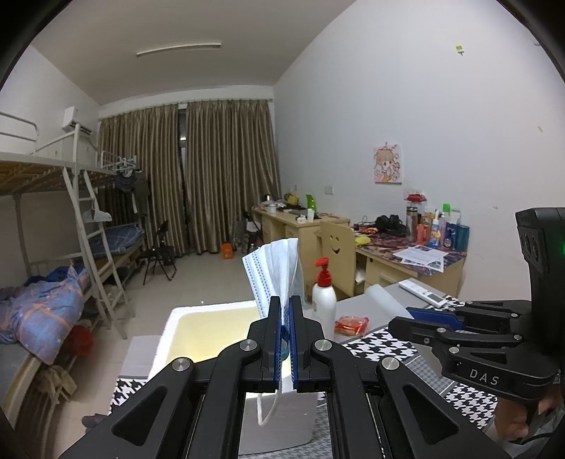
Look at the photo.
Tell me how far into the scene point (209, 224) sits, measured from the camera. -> 140.3 in
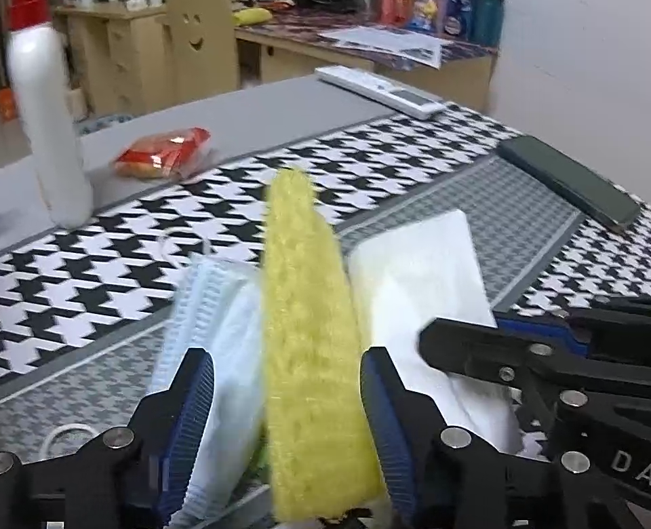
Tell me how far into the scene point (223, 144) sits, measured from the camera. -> 14.6 in
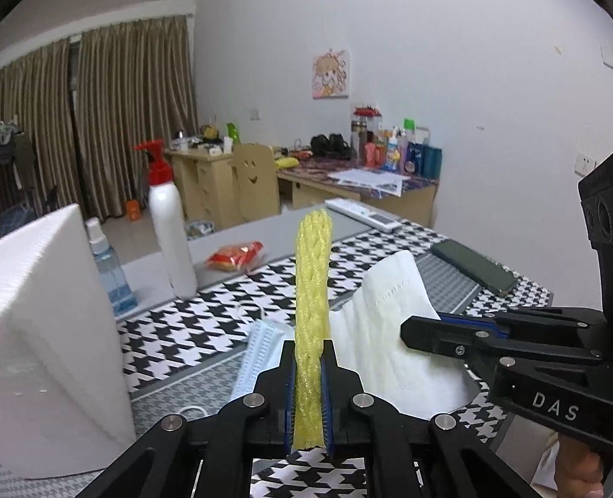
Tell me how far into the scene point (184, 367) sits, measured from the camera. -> 8.8 in
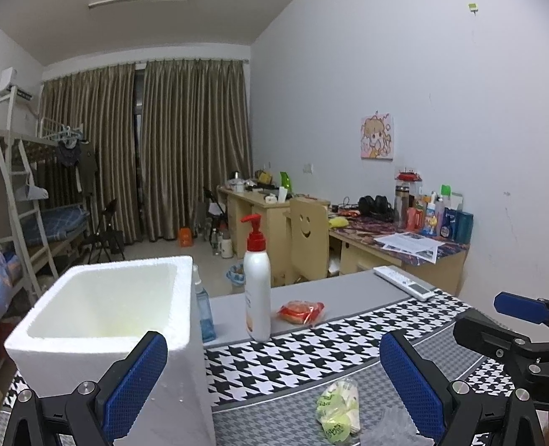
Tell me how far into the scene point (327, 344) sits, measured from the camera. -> 14.8 in
